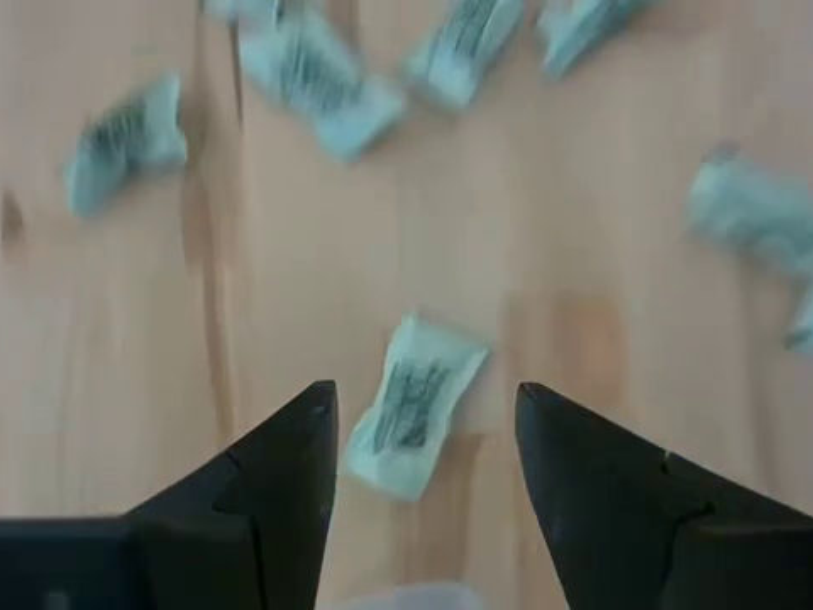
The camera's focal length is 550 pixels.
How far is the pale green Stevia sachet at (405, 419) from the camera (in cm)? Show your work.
Actual size ≈ 6.1 cm
Opposite edges: (374, 487), (448, 329)
Apparent size = √((448 − 374)² + (487 − 329)²) = 174 px
Distance = focal length × actual size / apparent size = 550 × 6.1 / 174 = 19.3 cm
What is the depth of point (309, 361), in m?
0.191
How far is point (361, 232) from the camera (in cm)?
19.3
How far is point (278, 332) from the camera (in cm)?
19.1
